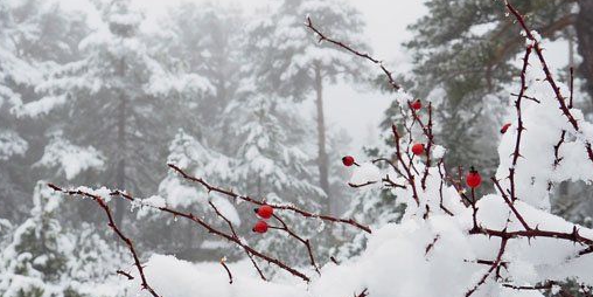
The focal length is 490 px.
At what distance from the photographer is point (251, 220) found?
2019 centimetres

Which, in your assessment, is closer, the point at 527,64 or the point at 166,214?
the point at 527,64

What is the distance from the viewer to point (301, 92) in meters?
23.4

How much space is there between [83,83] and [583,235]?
56.9ft

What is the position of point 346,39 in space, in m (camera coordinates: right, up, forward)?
(2.16, 4.77, 21.73)

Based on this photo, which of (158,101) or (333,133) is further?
(333,133)

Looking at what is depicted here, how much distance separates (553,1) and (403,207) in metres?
4.22

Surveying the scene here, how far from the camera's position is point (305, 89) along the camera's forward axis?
23.3 m

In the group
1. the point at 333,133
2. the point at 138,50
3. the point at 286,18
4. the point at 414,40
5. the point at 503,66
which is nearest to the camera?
the point at 503,66

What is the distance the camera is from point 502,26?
26.0 ft

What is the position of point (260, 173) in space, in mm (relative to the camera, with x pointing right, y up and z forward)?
(-1284, -902, 17727)

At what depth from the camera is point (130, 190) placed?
19.2 m

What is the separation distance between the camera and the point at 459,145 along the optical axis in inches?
364

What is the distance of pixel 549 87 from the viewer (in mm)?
1550

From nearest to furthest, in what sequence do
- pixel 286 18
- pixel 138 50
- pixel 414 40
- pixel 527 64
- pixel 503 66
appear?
pixel 527 64, pixel 503 66, pixel 414 40, pixel 138 50, pixel 286 18

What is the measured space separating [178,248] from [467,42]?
13766mm

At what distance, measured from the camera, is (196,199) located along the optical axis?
15.9 metres

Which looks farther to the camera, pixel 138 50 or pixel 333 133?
pixel 333 133

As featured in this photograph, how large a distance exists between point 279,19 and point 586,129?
22176 mm

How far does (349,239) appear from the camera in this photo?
1509cm

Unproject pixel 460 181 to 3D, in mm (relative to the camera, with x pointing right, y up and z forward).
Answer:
(477, -97, 1456)

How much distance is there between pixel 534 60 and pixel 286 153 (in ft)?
57.4

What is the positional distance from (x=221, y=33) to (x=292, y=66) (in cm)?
941
